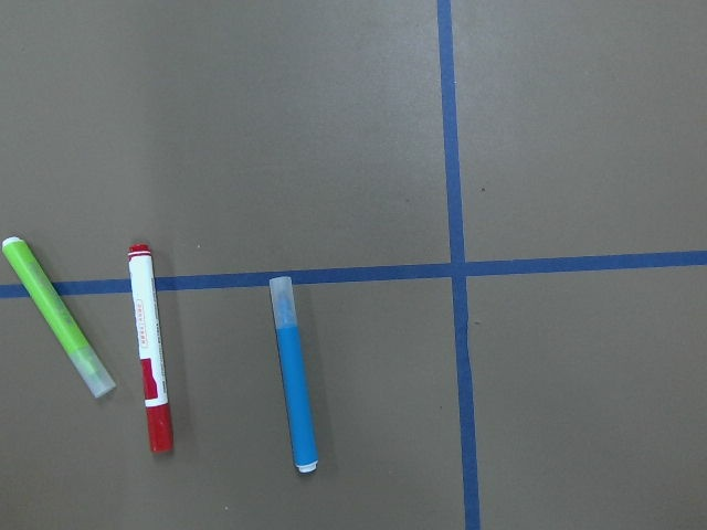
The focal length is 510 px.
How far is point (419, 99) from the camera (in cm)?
37.5
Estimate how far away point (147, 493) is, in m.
0.357
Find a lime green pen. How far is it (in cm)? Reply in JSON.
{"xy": [86, 363], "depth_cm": 35.7}
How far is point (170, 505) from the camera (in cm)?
35.6
